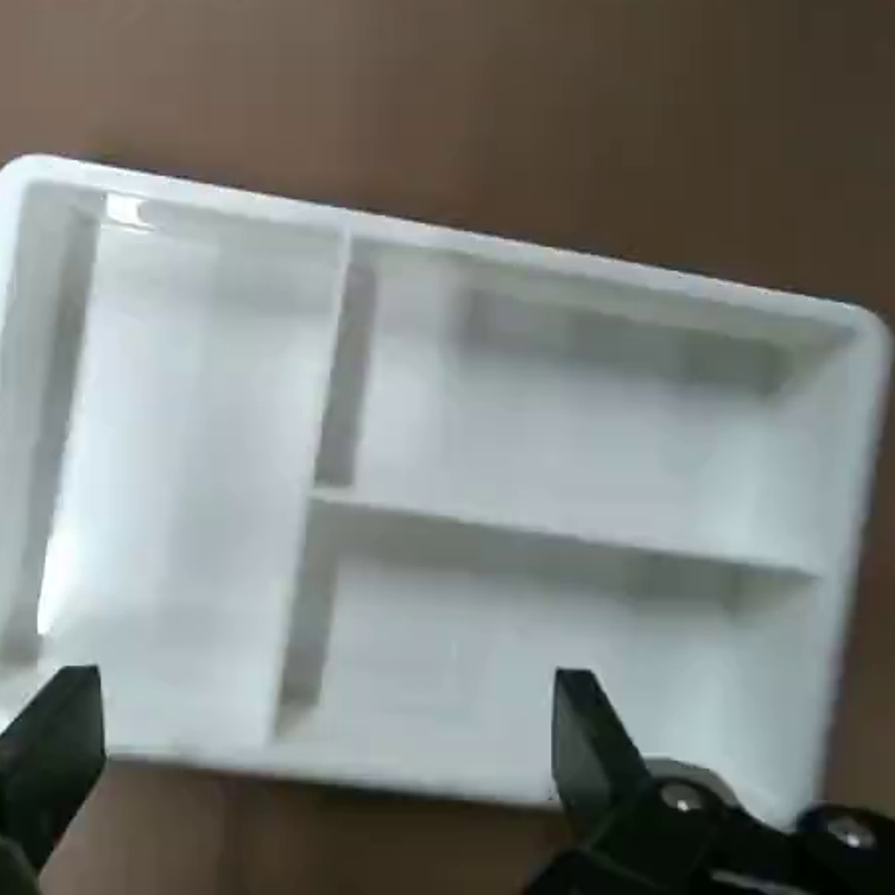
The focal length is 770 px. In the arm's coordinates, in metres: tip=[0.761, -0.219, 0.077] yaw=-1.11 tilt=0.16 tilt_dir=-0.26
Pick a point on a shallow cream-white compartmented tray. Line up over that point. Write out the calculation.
Shallow cream-white compartmented tray: at (400, 490)
Where the gripper would land: (323, 601)
Error right in the image ≈ 0.023 m
Error up in the image ≈ 0.032 m
Image right, in the arm's axes = (cos(yaw), sin(yaw)) = (cos(-1.11), sin(-1.11)) = (0.445, -0.896)
Image up, in the arm's axes = (-sin(yaw), cos(yaw)) = (0.896, 0.445)
Move = error right × image right + error up × image up = 0.023 × (0.445, -0.896) + 0.032 × (0.896, 0.445) = (0.039, -0.006) m
Target = tip + move = (0.761, -0.219) + (0.039, -0.006) = (0.800, -0.225) m
Length of the move = √(0.039² + (-0.006)²) = 0.039 m
Lined up already (within 0.02 m)? 0.039 ≥ 0.02, so no
